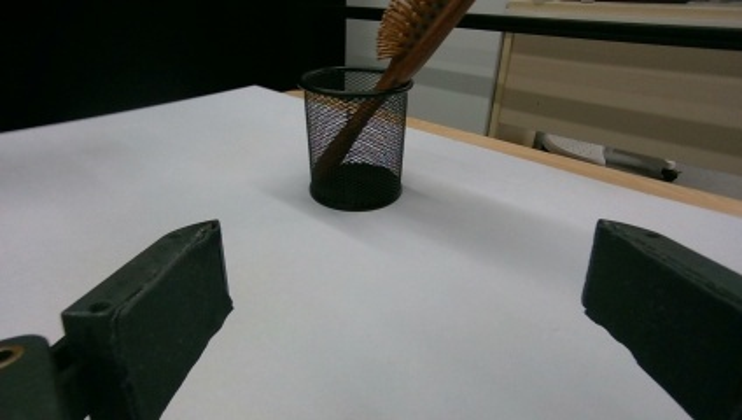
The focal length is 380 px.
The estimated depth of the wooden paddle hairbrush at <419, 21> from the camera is 25 cm.
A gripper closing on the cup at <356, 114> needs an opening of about 8 cm.
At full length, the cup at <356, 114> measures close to 12 cm.
